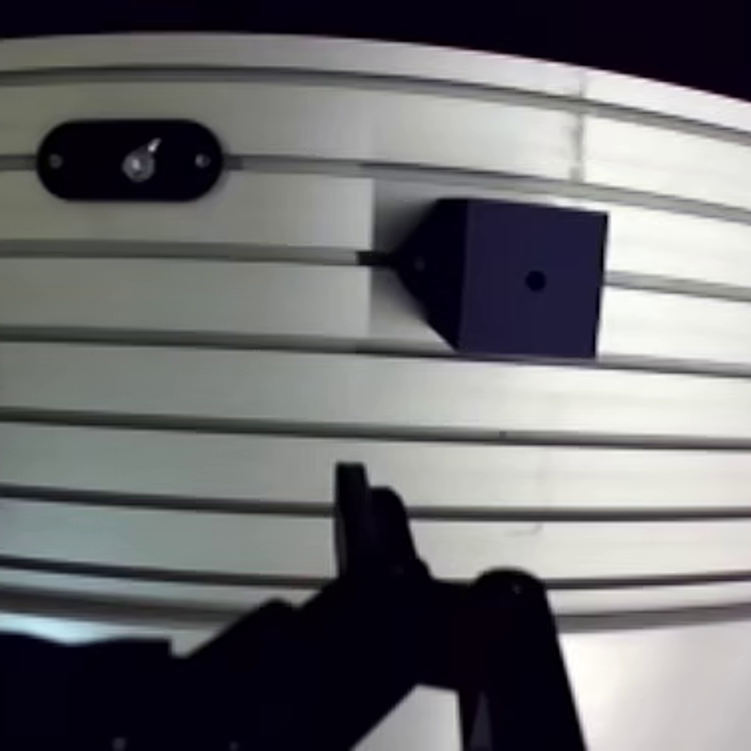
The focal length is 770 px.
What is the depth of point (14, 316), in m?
0.429
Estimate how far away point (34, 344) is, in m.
0.434
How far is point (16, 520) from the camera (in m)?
0.461
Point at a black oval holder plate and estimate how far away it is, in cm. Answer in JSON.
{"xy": [88, 146], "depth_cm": 39.5}
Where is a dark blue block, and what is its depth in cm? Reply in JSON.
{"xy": [498, 262], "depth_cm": 35.3}
